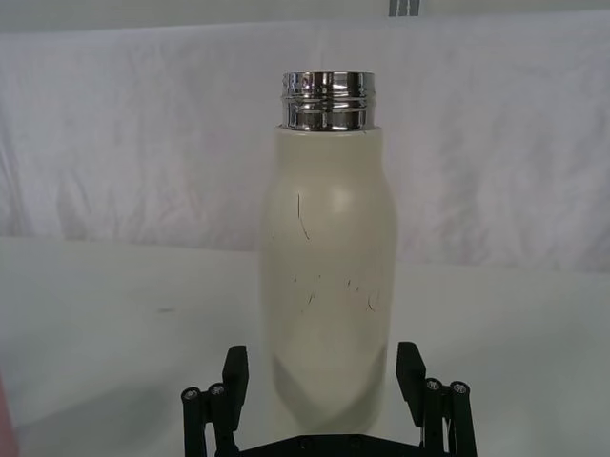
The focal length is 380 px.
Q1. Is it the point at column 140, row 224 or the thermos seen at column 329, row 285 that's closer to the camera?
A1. Should be the thermos seen at column 329, row 285.

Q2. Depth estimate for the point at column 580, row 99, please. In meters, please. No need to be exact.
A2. Around 0.47 m.

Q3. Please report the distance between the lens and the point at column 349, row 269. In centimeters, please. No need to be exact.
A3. Roughly 15 cm from the viewpoint.

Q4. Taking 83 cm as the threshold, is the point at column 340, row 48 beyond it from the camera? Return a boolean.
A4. false

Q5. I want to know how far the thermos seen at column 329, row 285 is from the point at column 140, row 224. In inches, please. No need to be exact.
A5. roughly 22 in

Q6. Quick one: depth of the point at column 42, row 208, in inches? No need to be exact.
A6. 26 in from the camera.

